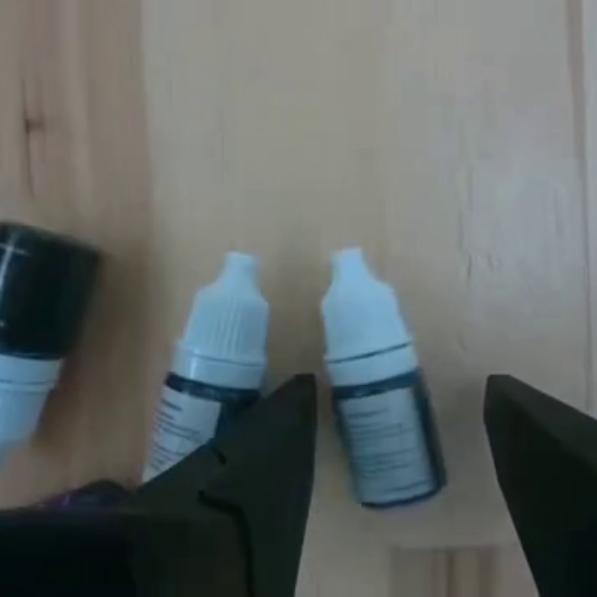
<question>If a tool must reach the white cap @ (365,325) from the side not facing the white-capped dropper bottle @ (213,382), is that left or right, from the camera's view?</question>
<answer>Right</answer>
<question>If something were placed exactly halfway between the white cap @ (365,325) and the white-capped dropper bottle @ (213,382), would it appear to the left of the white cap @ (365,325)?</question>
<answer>Yes</answer>
